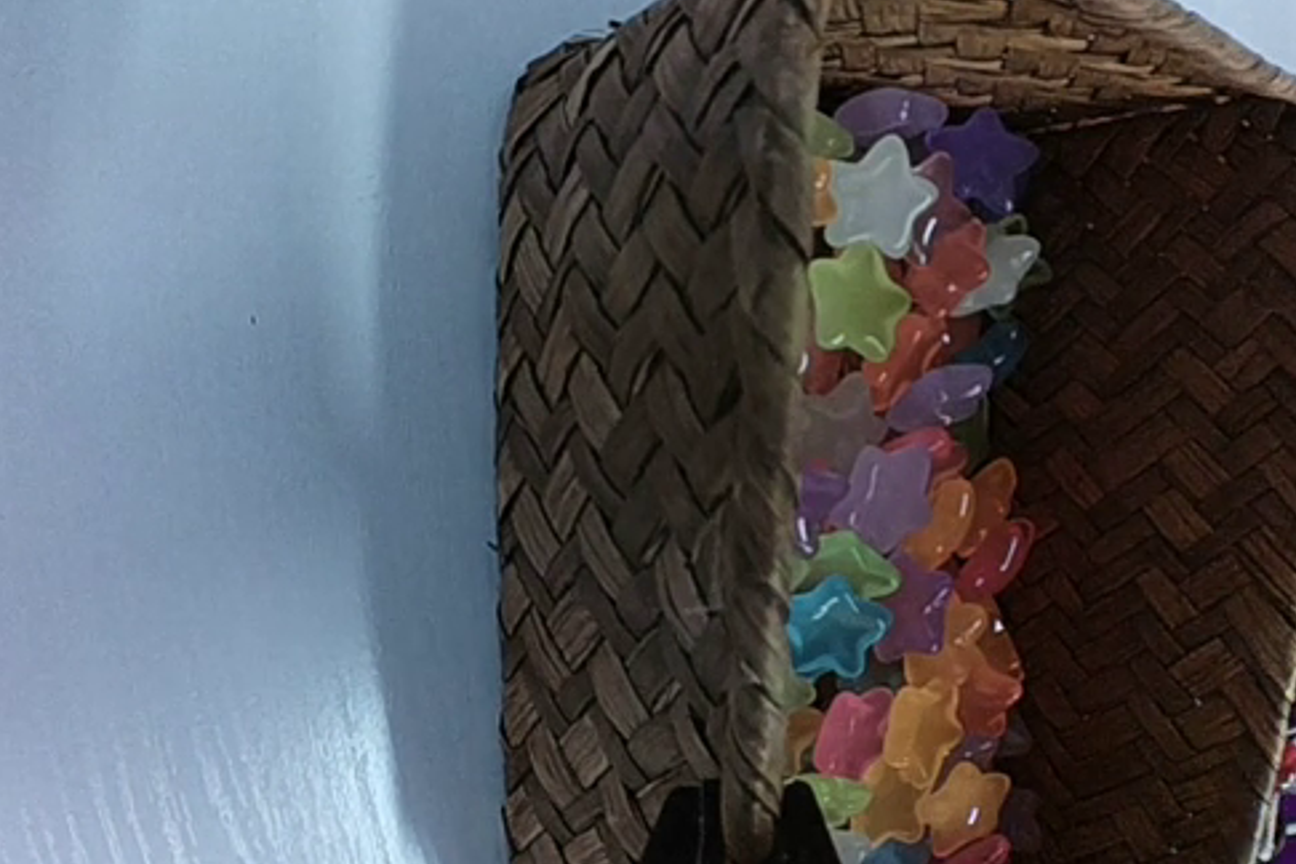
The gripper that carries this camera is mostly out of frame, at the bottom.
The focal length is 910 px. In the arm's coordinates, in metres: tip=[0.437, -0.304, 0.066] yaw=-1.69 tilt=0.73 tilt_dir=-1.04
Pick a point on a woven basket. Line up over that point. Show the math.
Woven basket: at (633, 481)
Going straight down, the gripper lands at: (640, 758)
Error right in the picture ≈ -0.004 m
Error up in the picture ≈ 0.039 m
Picture right, in the arm's axes = (cos(yaw), sin(yaw)) = (cos(-1.69), sin(-1.69)) = (-0.119, -0.993)
Picture up, in the arm's axes = (-sin(yaw), cos(yaw)) = (0.993, -0.119)
Move = error right · picture right + error up · picture up = -0.004 · (-0.119, -0.993) + 0.039 · (0.993, -0.119) = (0.039, -0.001) m
New position = tip + move = (0.437, -0.304) + (0.039, -0.001) = (0.476, -0.305) m
Distance to move = √(0.039² + (-0.001)²) = 0.039 m
Lined up already (within 0.02 m)? 0.039 ≥ 0.02, so no
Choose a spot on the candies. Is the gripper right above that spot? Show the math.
Candies: at (910, 588)
Going straight down, the gripper lands at: (640, 758)
Error right in the picture ≈ 0.061 m
Error up in the picture ≈ 0.010 m
Picture right, in the arm's axes = (cos(yaw), sin(yaw)) = (cos(-1.69), sin(-1.69)) = (-0.119, -0.993)
Picture up, in the arm's axes = (-sin(yaw), cos(yaw)) = (0.993, -0.119)
Move = error right · picture right + error up · picture up = 0.061 · (-0.119, -0.993) + 0.010 · (0.993, -0.119) = (0.003, -0.062) m
New position = tip + move = (0.437, -0.304) + (0.003, -0.062) = (0.440, -0.366) m
Distance to move = √(0.003² + (-0.062)²) = 0.062 m
Lined up (within 0.02 m)? 0.062 ≥ 0.02, so no
